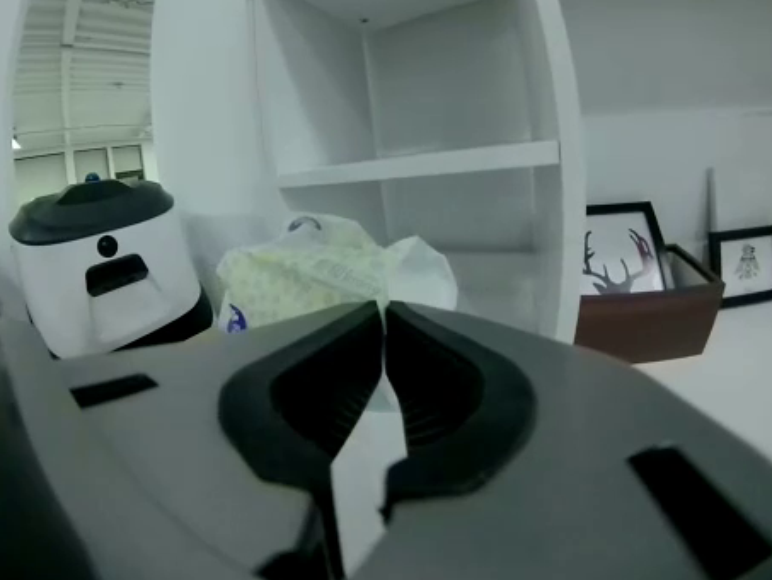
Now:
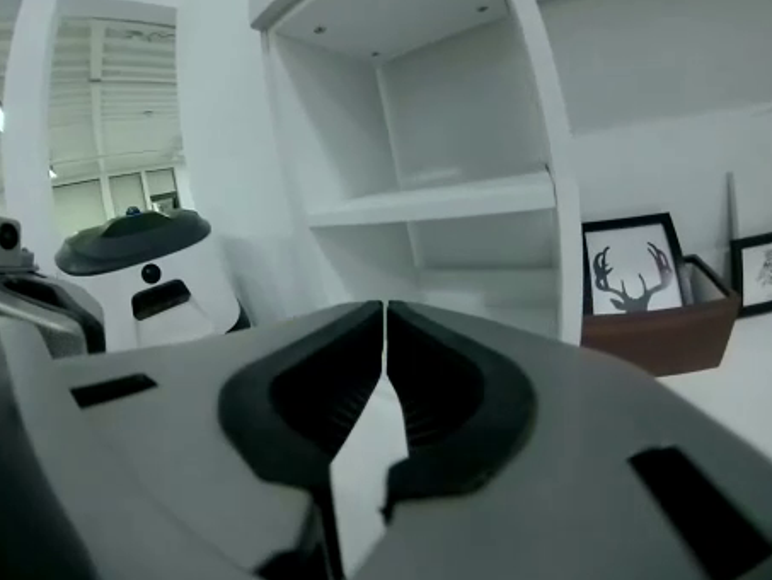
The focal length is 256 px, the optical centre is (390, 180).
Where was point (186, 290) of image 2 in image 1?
[144, 266]
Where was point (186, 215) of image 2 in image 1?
[149, 186]
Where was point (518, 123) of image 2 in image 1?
[505, 102]
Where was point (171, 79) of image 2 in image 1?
[145, 49]
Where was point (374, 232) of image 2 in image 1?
[349, 204]
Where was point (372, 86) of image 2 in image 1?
[357, 54]
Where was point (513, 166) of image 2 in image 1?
[497, 145]
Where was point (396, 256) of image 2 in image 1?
[370, 233]
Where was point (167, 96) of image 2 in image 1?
[140, 67]
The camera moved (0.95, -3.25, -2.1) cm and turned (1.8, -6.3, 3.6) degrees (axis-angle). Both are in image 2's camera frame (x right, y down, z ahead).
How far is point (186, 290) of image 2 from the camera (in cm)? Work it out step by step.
Same point in image 1: (144, 266)
Lens distortion: too large to triangulate
Depth by eye ~ 58.7 cm
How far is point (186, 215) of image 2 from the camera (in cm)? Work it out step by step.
Same point in image 1: (149, 186)
Lens distortion: too large to triangulate
Depth by eye ~ 68.9 cm
